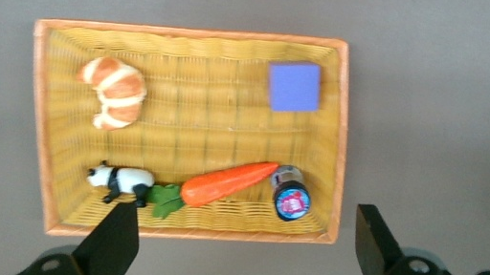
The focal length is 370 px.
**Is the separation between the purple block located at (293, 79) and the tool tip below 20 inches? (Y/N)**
Y.

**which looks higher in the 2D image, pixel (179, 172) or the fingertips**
In the 2D image, pixel (179, 172) appears higher than the fingertips.

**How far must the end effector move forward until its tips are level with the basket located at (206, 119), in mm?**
About 377 millimeters along the axis.

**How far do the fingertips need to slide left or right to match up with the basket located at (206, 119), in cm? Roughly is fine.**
8 centimeters left, more or less.

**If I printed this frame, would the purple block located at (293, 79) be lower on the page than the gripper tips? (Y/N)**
N.

